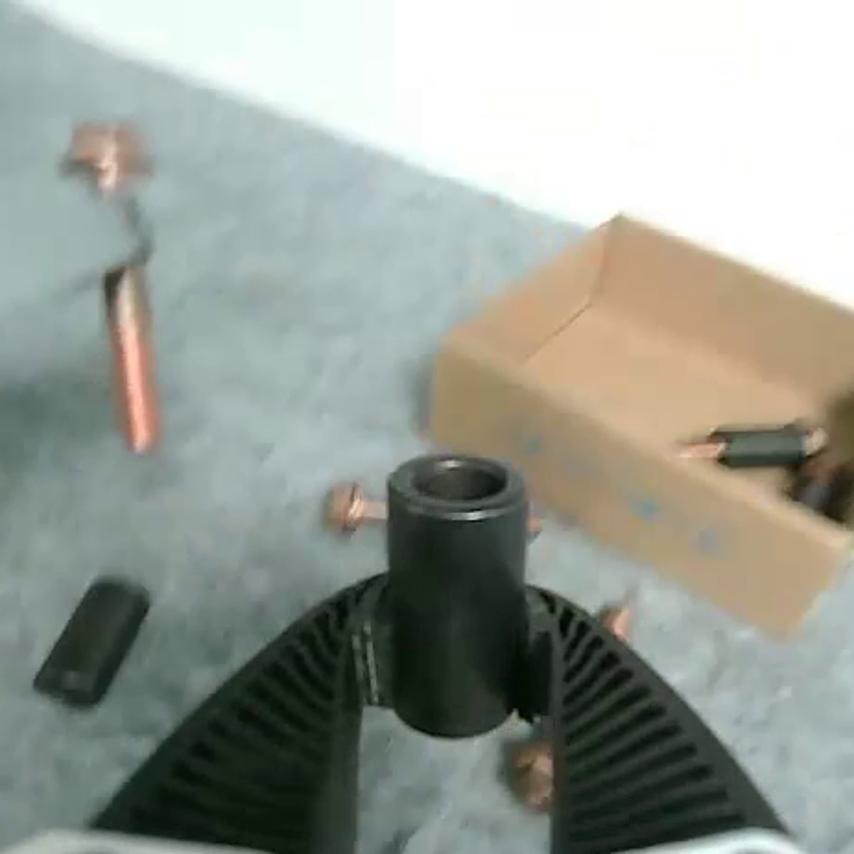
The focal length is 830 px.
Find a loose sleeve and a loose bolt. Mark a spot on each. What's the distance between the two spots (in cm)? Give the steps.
Loose sleeve: pixel (93, 637), depth ≈ 22.9 cm
Loose bolt: pixel (345, 508), depth ≈ 27.9 cm
Gap across the image ≈ 6.8 cm
Depth gap = 27.9 - 22.9 = 5.0 cm
Total distance = √(gap across the image² + depth gap²) = √(6.8² + 5.0²) = 8.4 cm
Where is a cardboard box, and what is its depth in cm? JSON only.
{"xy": [629, 489], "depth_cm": 27.6}
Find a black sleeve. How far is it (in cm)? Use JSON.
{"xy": [450, 591], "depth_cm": 10.7}
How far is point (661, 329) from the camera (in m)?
0.41
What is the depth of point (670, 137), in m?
0.45
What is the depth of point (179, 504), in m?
0.29
